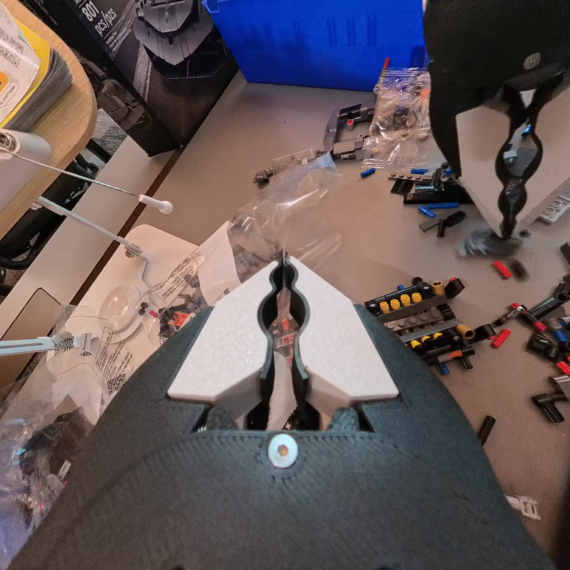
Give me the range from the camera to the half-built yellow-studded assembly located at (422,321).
Approximately 17 cm.

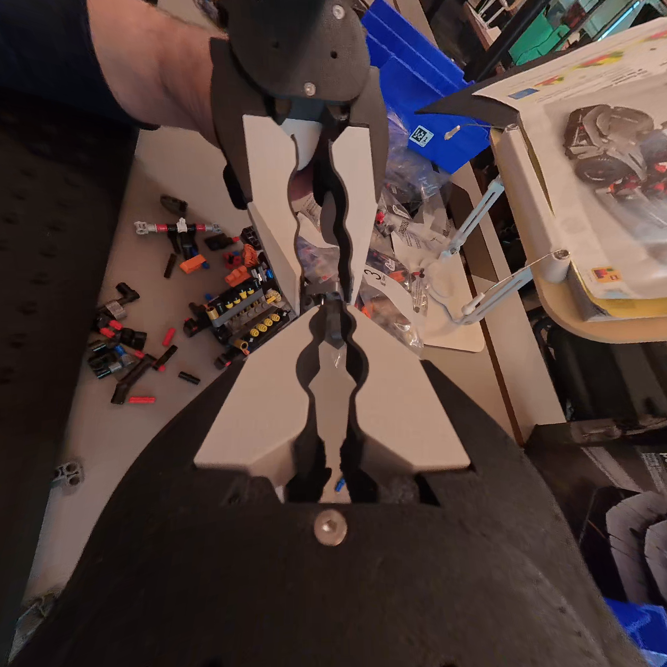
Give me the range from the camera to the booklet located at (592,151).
Approximately 28 cm.

